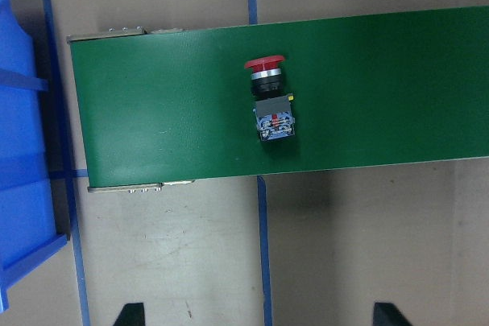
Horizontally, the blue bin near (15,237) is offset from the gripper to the left.
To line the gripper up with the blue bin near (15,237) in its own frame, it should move 0.24 meters left and 0.03 meters down.
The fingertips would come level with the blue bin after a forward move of 0.22 meters.
